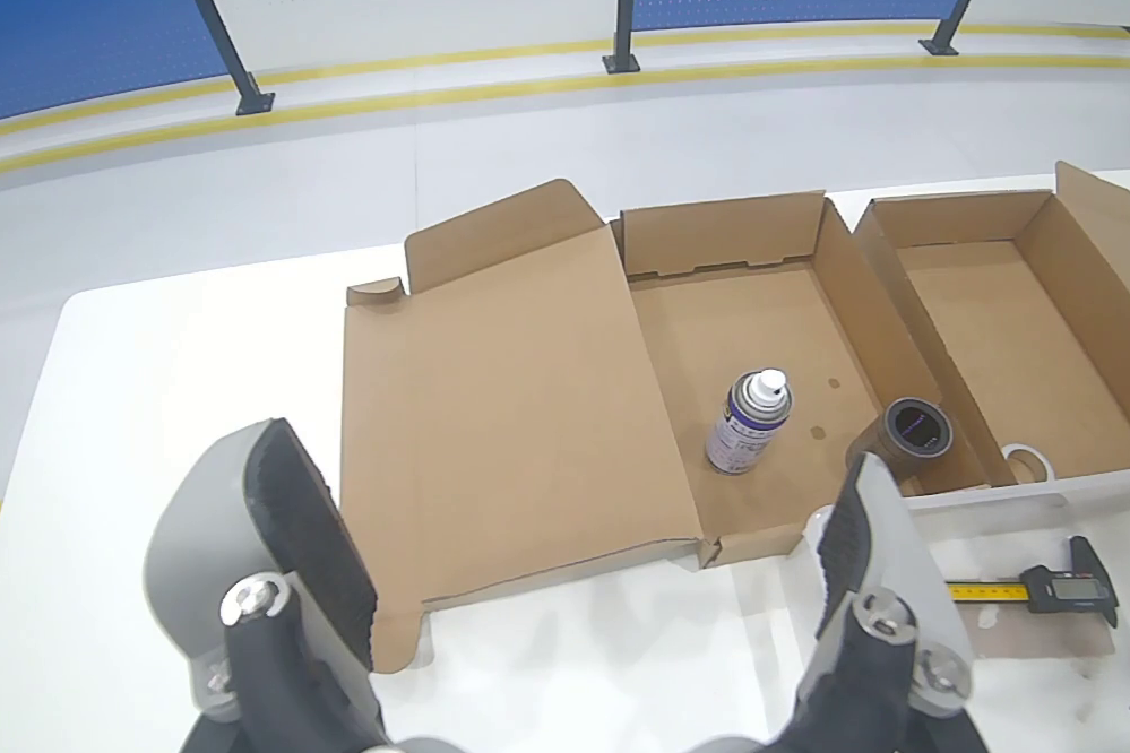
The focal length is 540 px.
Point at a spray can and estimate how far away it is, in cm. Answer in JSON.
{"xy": [745, 424], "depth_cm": 38.3}
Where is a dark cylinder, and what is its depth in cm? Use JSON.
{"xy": [913, 436], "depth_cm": 41.1}
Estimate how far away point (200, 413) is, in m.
0.483
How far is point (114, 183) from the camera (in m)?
1.827
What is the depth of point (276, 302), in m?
0.541
